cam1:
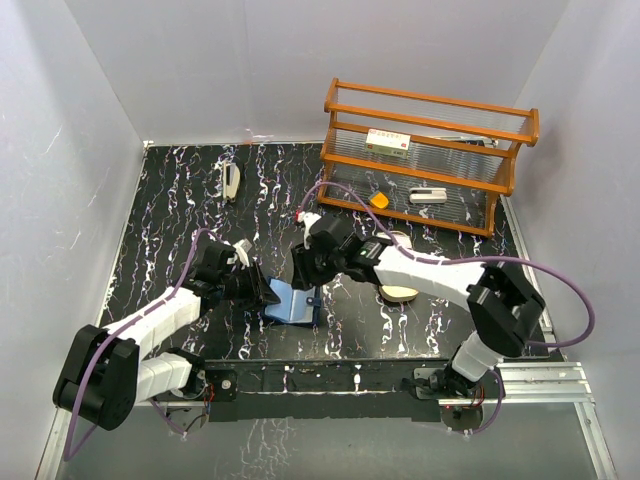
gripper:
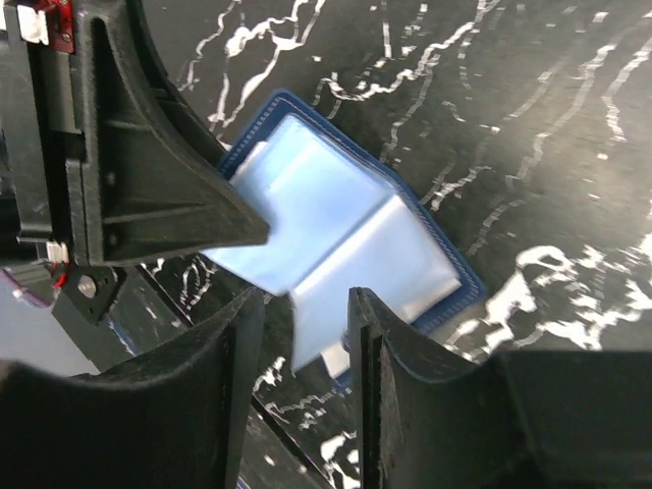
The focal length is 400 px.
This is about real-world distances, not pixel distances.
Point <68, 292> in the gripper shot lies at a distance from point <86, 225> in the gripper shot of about 0.258m.
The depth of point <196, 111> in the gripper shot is 0.270m.
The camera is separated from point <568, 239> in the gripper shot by 0.189m.
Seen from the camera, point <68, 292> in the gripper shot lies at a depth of 0.368m.
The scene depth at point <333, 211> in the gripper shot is 0.207m.
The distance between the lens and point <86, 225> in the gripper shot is 0.159m.
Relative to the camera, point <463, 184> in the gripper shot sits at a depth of 0.206m.
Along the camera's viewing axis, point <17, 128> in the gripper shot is 0.130m out.
